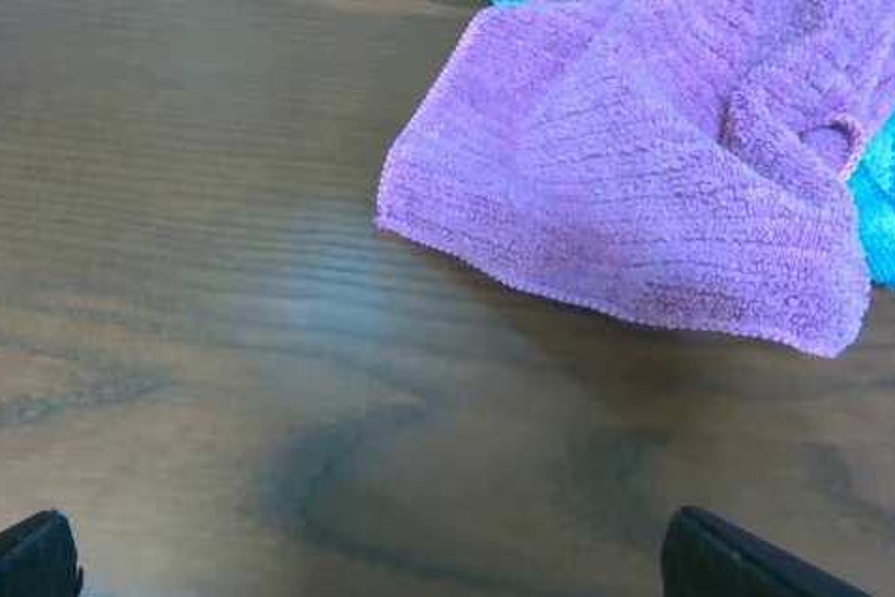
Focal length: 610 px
The sideways correction needed to align the end effector with the purple cloth at (621, 160) is 80 millimeters right.
The forward offset of the purple cloth at (621, 160) from the gripper's fingertips along the gripper's axis is 121 millimeters.
To line the gripper up with the purple cloth at (621, 160) in its own frame, it must move 43 millimeters up.
